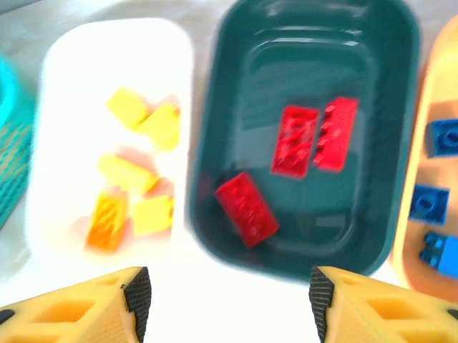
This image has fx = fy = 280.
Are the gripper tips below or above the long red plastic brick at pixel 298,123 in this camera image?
below
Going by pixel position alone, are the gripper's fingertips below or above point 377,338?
above
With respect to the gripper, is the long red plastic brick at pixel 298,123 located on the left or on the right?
right
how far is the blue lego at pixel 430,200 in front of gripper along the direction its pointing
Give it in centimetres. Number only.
14
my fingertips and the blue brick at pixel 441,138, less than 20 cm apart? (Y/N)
N
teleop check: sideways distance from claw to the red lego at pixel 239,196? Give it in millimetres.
right 10
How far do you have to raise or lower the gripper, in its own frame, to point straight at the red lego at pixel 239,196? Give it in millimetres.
down 67
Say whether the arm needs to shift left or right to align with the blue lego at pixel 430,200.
right
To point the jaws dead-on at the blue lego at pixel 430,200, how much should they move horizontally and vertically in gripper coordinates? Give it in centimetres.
right 17 / down 5
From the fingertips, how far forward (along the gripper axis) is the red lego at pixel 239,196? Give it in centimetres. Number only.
17
